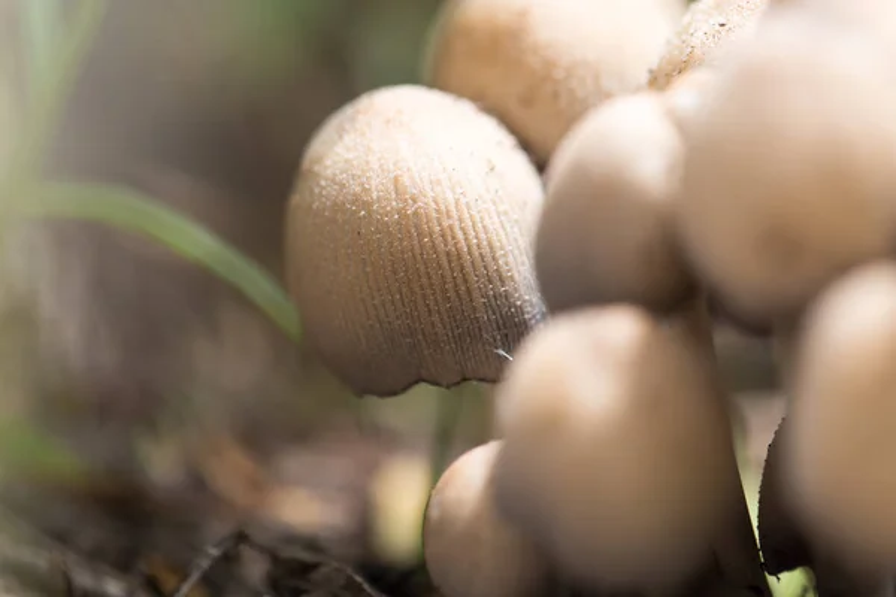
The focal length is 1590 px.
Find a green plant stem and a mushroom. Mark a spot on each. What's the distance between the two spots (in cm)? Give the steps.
Green plant stem: pixel (165, 233), depth: about 14.2 cm
Mushroom: pixel (412, 241), depth: about 12.1 cm
Gap across the image: about 2.3 cm
Depth gap = 14.2 - 12.1 = 2.1 cm
Straight-line distance = sqrt(gap across the image^2 + depth gap^2) = sqrt(2.3^2 + 2.1^2) = 3.1 cm
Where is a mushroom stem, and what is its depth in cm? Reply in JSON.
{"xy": [445, 429], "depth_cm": 14.7}
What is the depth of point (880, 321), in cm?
9.0
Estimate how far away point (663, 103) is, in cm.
10.0
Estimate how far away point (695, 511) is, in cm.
9.6
